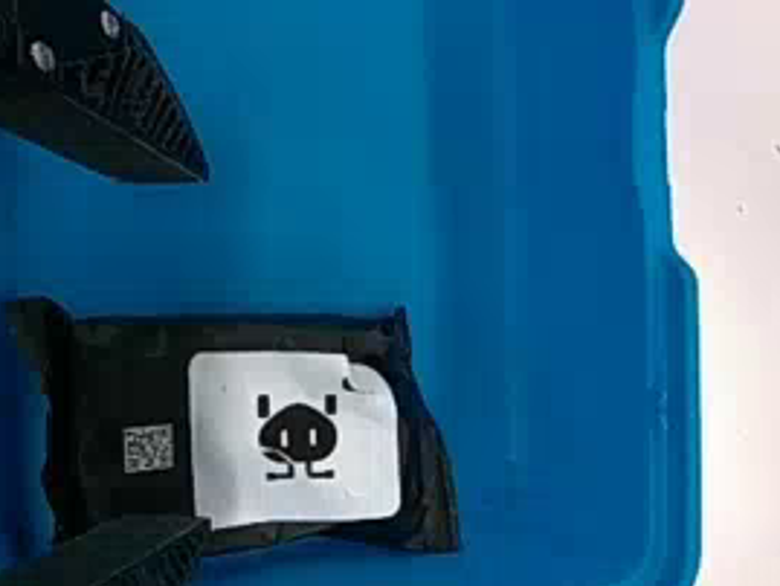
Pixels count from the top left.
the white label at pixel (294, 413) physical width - 6 centimeters
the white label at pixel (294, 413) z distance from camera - 20 centimeters
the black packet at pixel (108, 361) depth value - 18 centimeters
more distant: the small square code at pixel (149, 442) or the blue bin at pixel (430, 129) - the blue bin
